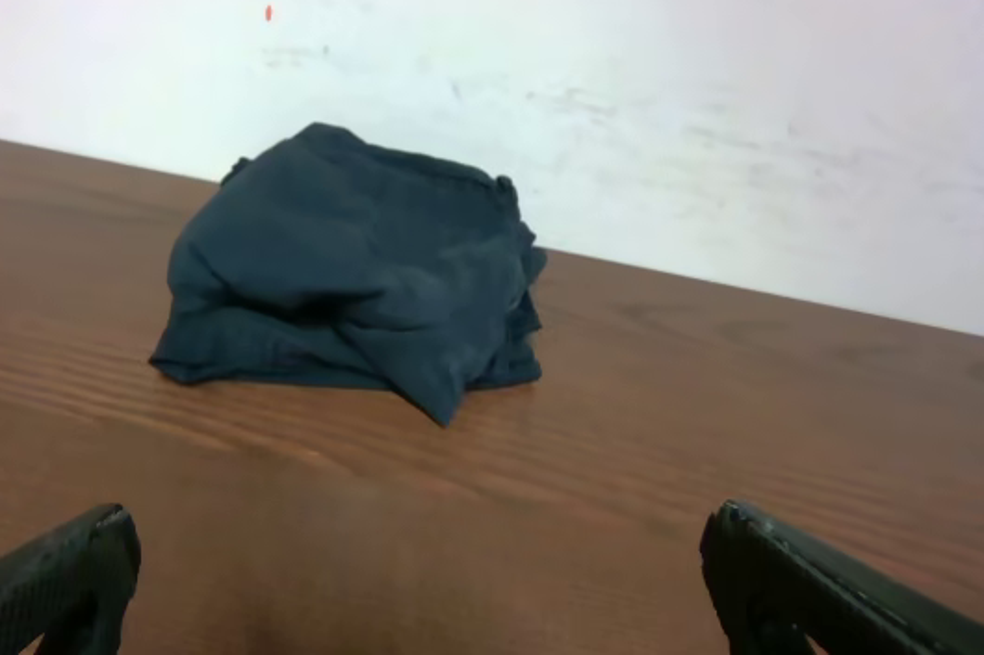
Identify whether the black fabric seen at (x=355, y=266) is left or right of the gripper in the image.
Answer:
left
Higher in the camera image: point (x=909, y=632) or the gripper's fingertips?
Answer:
the gripper's fingertips
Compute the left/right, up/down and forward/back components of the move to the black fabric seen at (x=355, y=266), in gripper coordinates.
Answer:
left 3.9 centimeters; down 5.1 centimeters; forward 25.2 centimeters
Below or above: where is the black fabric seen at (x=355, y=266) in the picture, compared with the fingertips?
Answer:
above
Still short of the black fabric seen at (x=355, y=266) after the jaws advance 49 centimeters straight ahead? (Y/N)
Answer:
N
